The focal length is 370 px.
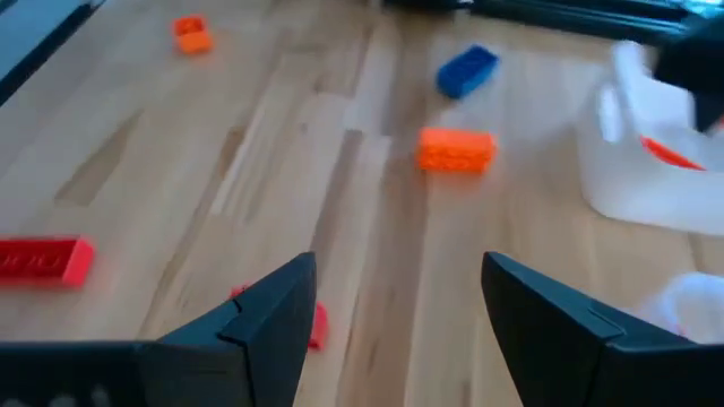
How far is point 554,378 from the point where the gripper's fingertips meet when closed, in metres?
0.048

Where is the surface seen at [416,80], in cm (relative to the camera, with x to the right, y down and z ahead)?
(5.1, -13.2, 39.1)

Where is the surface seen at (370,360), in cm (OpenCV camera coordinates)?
(0.1, 10.5, 24.8)

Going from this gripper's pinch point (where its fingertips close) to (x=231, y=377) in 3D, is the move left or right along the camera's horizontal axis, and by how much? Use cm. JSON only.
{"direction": "left", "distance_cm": 3.1}

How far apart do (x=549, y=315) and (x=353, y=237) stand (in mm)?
226

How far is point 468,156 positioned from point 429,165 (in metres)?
0.034

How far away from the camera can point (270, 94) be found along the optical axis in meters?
0.366

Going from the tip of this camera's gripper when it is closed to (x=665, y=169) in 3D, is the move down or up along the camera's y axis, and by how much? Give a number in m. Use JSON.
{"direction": "up", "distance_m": 0.043}

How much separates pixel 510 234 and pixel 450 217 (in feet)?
0.168

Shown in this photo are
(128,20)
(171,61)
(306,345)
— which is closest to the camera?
(306,345)

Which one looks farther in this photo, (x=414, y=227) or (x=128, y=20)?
(x=128, y=20)

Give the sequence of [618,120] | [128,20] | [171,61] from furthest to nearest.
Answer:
[128,20], [171,61], [618,120]

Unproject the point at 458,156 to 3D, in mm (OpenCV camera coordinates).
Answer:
(77, -42, 315)

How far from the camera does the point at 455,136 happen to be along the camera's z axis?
1.029 feet

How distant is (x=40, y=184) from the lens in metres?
0.297

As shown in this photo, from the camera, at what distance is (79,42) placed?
38.6 centimetres

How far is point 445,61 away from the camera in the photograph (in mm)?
409

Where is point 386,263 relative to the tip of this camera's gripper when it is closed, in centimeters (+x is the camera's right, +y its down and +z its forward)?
(0.3, 2.7, 17.5)

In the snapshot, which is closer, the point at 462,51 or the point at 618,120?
the point at 618,120

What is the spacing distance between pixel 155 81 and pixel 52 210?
155 mm

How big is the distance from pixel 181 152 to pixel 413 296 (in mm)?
236

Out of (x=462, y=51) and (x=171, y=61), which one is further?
(x=462, y=51)

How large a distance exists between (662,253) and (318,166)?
30.1cm

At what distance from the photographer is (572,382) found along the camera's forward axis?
6.6cm

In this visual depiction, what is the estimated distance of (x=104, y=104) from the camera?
34.5 centimetres

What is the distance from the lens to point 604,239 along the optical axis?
308mm

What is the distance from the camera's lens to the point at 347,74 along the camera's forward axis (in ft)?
1.276
